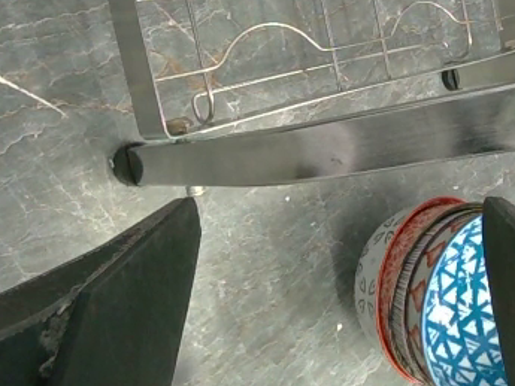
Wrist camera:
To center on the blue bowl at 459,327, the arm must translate right.
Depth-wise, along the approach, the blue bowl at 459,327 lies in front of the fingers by 4cm.
